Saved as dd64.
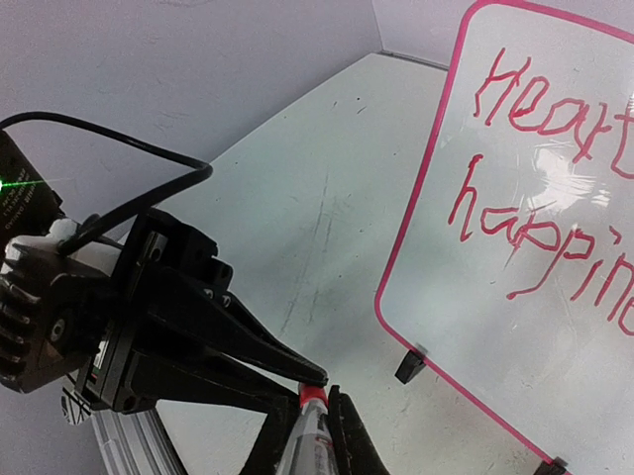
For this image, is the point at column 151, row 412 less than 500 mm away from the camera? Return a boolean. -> True
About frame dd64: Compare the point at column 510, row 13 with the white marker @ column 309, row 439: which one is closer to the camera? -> It's the white marker @ column 309, row 439.
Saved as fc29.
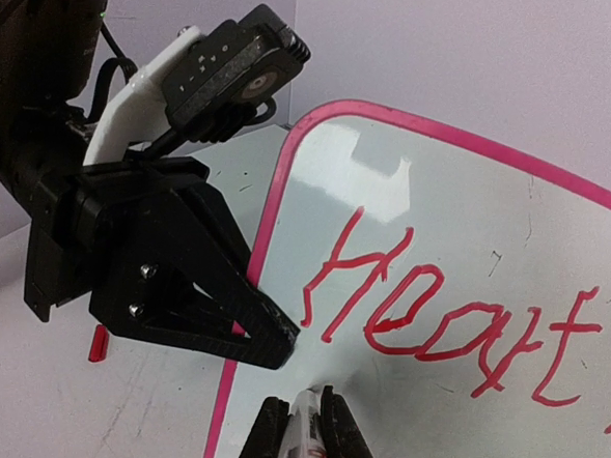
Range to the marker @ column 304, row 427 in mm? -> 79 mm.
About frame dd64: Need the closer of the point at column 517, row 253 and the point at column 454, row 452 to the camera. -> The point at column 517, row 253 is closer.
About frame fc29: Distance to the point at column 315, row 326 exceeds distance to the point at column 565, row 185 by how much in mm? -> Around 36 mm, I think.
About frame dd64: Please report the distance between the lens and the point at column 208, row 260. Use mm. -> Roughly 182 mm from the viewpoint.
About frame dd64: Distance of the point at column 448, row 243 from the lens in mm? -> Depth: 231 mm.
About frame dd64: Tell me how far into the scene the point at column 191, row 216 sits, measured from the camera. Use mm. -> 534 mm, roughly.
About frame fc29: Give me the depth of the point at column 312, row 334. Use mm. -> Maybe 132 mm.
